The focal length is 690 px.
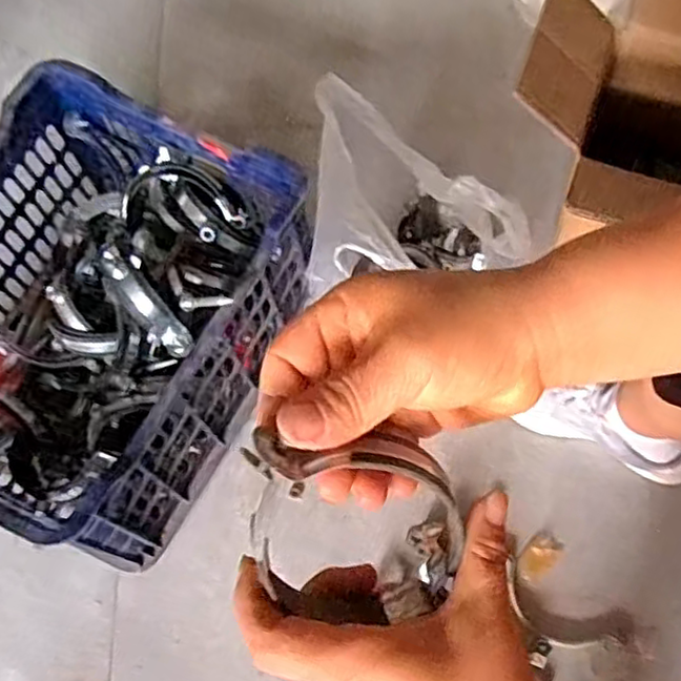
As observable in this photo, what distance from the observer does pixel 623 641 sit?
0.648 meters

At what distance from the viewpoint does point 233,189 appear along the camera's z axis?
2.757ft

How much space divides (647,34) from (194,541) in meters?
0.736

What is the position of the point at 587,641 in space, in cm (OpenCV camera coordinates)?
(26.0, 31.6, 64.8)

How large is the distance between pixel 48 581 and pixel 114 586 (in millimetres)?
70

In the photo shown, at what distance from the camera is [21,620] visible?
75.9 centimetres

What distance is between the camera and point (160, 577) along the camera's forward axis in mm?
760

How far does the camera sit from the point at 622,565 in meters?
0.697

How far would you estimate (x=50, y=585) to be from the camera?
76.7 cm

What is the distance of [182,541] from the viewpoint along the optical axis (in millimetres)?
778

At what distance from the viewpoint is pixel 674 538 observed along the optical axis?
70.6 cm

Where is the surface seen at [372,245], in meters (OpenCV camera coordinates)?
(0.029, -0.063, 0.558)

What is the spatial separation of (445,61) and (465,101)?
0.064 meters

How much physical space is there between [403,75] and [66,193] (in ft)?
1.545

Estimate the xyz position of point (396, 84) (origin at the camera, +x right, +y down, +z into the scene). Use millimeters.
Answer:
(90, -329, 1063)

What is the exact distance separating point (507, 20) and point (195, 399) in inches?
28.98

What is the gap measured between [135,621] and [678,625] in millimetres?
591

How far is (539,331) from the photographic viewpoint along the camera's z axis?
25.6 centimetres
